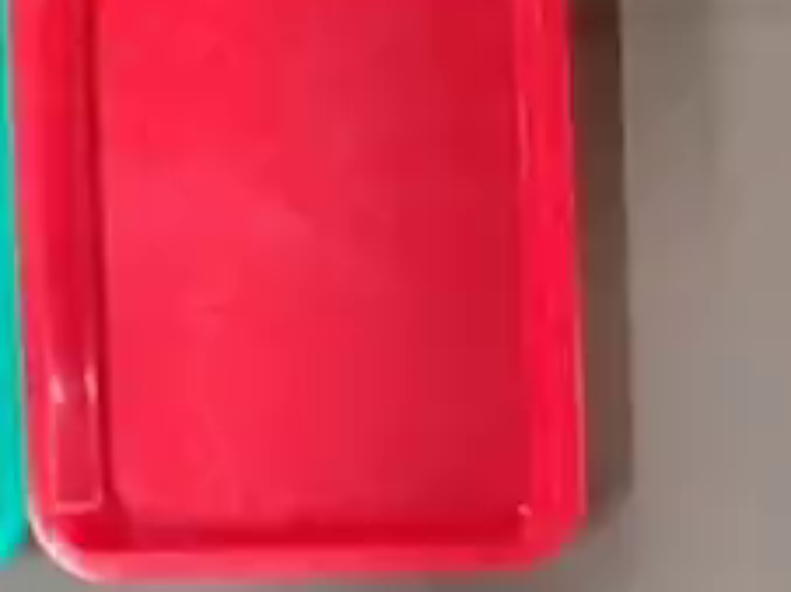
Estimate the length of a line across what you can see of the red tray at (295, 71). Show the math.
Actual size ≈ 26.0 cm
Edge pixels: (23, 227), (572, 206)
Apparent size = √((572 - 23)² + (227 - 206)²) = 549 px
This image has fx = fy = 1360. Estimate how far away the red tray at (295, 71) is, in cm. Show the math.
Distance from the camera = focal length × actual size / apparent size = 1360 × 26.0 / 549 = 64.4 cm
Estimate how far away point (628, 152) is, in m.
0.647
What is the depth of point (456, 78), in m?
0.649
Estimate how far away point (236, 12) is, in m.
0.656
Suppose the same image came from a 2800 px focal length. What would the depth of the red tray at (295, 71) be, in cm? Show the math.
Distance from the camera = focal length × actual size / apparent size = 2800 × 26.0 / 549 = 132.6 cm
